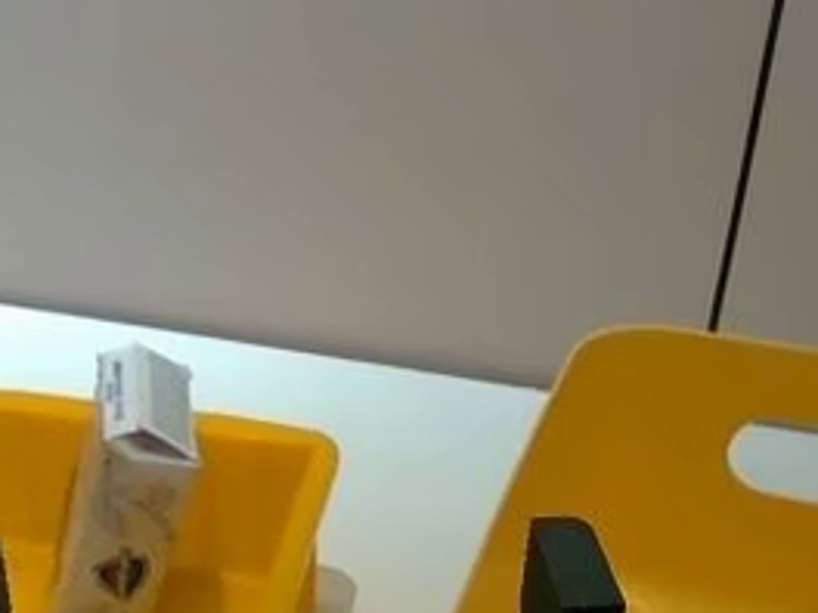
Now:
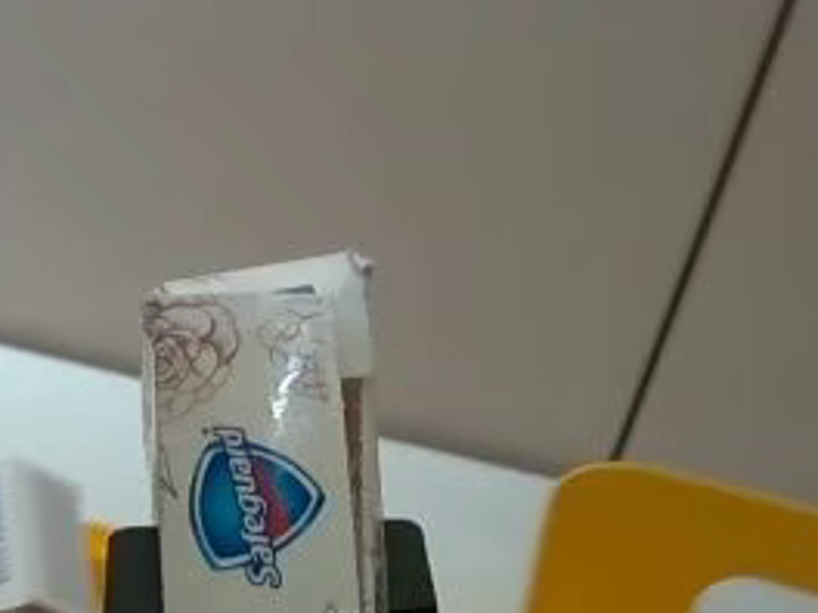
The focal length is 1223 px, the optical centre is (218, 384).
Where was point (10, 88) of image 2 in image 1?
[142, 100]
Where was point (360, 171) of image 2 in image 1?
[434, 138]
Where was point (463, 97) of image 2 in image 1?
[512, 62]
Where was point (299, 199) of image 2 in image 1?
[385, 168]
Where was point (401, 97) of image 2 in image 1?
[460, 69]
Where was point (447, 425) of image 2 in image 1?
[540, 363]
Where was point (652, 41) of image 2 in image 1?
out of view
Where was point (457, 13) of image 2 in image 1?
out of view
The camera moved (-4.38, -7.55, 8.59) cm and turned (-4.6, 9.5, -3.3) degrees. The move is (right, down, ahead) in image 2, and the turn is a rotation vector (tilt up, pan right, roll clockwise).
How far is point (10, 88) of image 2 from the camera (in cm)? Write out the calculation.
In image 1: (142, 100)
Lens distortion: small
Corrected for the turn = (142, 100) rotated by (4.6, -9.5, 3.3) degrees = (-49, -24)
Shift in y = -24 - 88 = -112 px
Pixels from centre = -24 - 384 = -408 px
Depth = (focal length * move down - pixels from centre * move ahead) / shift = (1223 * (-7.55) - (-408) * 8.59) / (-112) = (-9233.65 - (-3504.72)) / (-112) = -5728.93 / (-112) = 51.2 cm
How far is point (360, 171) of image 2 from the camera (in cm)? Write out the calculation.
In image 1: (434, 138)
Lens distortion: small
Corrected for the turn = (434, 138) rotated by (4.6, -9.5, 3.3) degrees = (248, 46)
Shift in y = 46 - 171 = -125 px
Pixels from centre = 46 - 384 = -338 px
Depth = (focal length * move down - pixels from centre * move ahead) / shift = (1223 * (-7.55) - (-338) * 8.59) / (-125) = (-9233.65 - (-2903.42)) / (-125) = -6330.23 / (-125) = 50.6 cm
